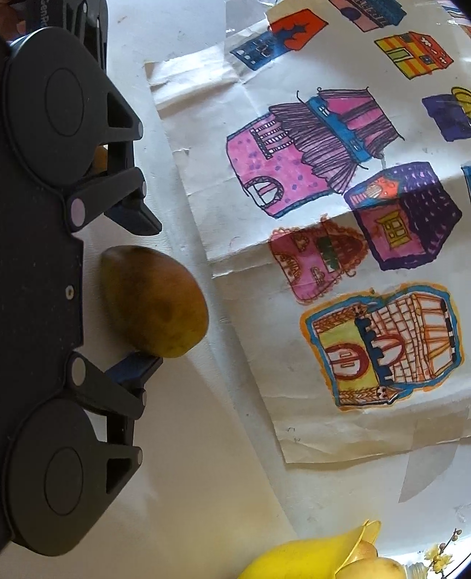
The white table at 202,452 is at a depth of 168 mm.
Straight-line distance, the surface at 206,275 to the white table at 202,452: 131 mm.
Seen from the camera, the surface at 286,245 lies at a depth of 161 mm.
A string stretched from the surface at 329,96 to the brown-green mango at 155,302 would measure 163 mm.
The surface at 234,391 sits 209 mm from the camera.
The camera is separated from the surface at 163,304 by 112 mm.
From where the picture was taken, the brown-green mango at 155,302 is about 111 mm away.
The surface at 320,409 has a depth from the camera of 174 mm.
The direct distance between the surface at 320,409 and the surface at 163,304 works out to 140 mm.
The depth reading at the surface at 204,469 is 162 mm.
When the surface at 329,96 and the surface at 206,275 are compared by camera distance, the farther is the surface at 206,275.
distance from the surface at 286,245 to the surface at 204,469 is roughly 163 mm
